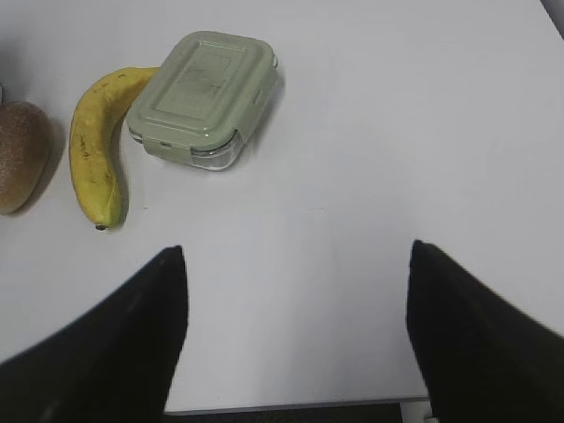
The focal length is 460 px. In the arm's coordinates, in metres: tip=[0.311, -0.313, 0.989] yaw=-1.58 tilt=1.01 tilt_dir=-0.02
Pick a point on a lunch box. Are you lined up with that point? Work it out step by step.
Lunch box: at (204, 98)
Where the gripper would land if it went straight down: (287, 404)
Error right in the image ≈ -0.072 m
Error up in the image ≈ 0.235 m
Image right, in the arm's axes = (cos(yaw), sin(yaw)) = (cos(-1.58), sin(-1.58)) = (-0.009, -1.000)
Image up, in the arm's axes = (-sin(yaw), cos(yaw)) = (1.000, -0.009)
Move = error right · image right + error up · image up = -0.072 · (-0.009, -1.000) + 0.235 · (1.000, -0.009) = (0.236, 0.070) m
Target = tip + move = (0.311, -0.313) + (0.236, 0.070) = (0.547, -0.243) m
Length of the move = √(0.236² + 0.070²) = 0.246 m
Lined up (within 0.02 m)? 0.246 ≥ 0.02, so no
